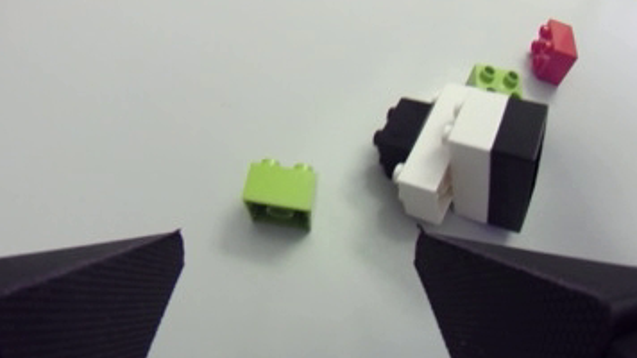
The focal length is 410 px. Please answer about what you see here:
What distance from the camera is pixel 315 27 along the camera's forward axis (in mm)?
262

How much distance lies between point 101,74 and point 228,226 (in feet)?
0.479

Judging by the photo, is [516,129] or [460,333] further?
[516,129]

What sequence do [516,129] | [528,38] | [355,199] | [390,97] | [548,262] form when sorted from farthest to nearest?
[528,38] → [390,97] → [355,199] → [516,129] → [548,262]

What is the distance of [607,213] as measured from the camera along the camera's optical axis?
0.685ft

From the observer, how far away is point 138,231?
0.668 feet

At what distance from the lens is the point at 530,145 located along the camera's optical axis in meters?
0.149

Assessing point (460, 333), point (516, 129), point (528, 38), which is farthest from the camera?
point (528, 38)

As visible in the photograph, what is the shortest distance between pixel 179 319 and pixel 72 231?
0.083 metres

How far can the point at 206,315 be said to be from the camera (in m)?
0.188

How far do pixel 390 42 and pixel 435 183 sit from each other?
0.124 metres

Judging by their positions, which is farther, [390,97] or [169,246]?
[390,97]

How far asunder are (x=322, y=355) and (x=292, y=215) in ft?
0.229

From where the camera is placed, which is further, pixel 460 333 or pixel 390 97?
pixel 390 97

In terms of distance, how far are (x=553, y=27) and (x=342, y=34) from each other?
0.148m

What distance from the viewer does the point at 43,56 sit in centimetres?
25.4

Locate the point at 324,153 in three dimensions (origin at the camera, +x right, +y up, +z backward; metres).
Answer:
(0.003, 0.014, -0.224)

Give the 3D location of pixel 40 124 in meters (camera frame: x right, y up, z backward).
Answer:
(-0.190, 0.033, -0.229)

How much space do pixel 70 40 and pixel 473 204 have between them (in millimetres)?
302

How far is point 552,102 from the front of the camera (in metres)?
0.241

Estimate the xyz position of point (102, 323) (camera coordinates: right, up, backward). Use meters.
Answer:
(-0.041, -0.029, -0.068)

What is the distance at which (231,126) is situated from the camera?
23.0cm

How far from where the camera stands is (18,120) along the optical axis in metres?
0.231
